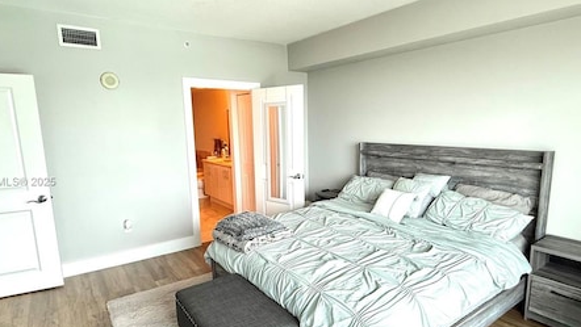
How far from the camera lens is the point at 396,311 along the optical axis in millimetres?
1721

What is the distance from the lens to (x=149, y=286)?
337cm

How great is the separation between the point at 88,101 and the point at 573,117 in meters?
4.29

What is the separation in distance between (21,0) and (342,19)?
285 cm

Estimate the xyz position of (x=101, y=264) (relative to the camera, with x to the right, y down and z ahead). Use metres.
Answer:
(-2.03, 1.10, 3.83)

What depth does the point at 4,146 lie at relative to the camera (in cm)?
316

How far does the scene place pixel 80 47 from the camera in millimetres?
3599

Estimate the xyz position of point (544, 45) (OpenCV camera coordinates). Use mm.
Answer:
(1962, -905, 2645)

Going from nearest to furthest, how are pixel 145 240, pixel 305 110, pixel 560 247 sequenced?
pixel 560 247
pixel 145 240
pixel 305 110

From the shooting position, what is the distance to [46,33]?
3431 mm

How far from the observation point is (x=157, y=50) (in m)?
3.97

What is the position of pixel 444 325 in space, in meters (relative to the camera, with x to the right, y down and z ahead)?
(0.87, 0.91, 1.88)

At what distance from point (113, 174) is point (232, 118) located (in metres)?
1.99

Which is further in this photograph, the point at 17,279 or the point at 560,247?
the point at 17,279

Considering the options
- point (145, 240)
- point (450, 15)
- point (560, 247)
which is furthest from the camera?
point (145, 240)

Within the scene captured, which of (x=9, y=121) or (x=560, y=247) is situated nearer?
(x=560, y=247)

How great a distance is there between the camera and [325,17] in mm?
3588

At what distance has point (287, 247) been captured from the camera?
8.33 feet

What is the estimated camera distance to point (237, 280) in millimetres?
2375

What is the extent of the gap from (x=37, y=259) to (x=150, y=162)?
140 cm

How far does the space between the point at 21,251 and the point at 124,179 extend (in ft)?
3.62

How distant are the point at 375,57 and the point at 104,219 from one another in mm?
3460

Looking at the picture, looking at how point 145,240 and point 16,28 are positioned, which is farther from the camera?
point 145,240
